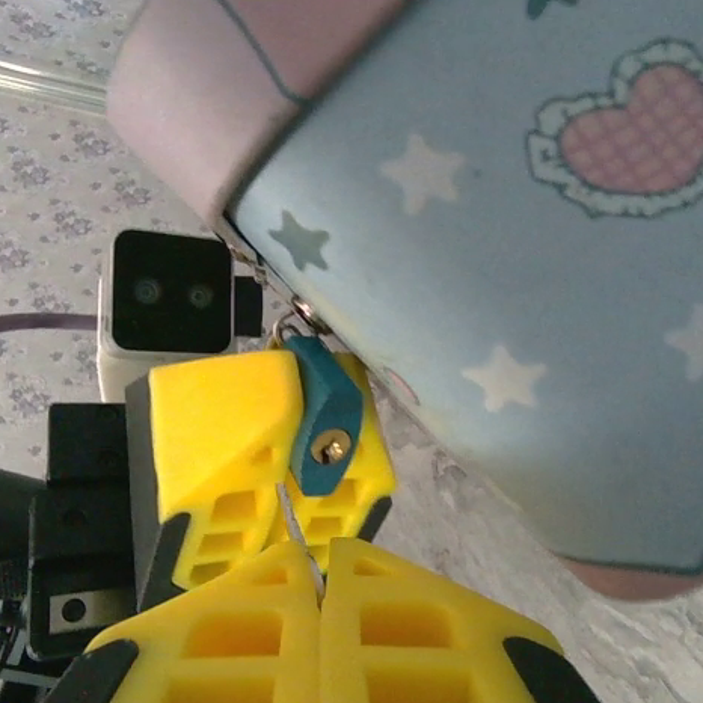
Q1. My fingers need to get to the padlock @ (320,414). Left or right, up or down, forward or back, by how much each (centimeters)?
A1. right by 0.0 centimetres; up by 1.4 centimetres; forward by 2.5 centimetres

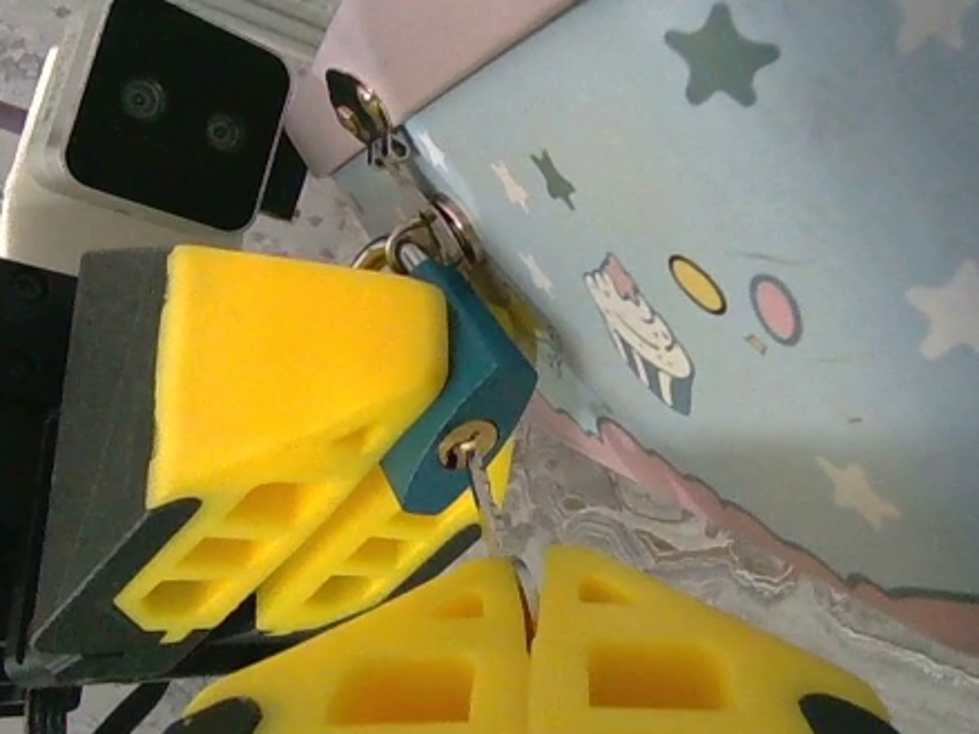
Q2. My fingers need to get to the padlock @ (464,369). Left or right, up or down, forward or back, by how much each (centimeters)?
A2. left by 0.7 centimetres; up by 1.5 centimetres; forward by 2.3 centimetres

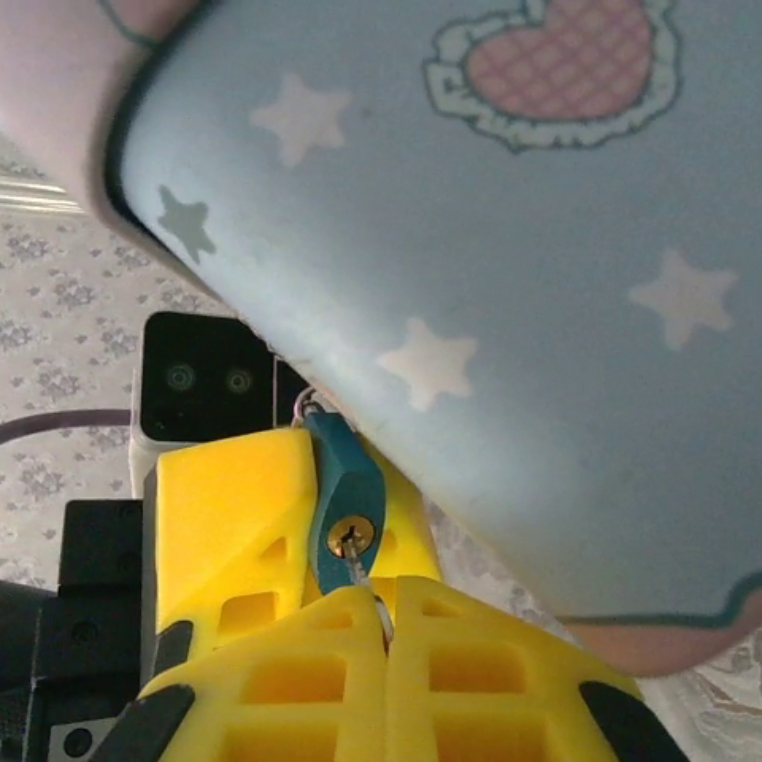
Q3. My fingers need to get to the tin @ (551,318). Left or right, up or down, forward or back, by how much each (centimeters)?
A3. right by 1.1 centimetres; up by 5.7 centimetres; back by 2.7 centimetres

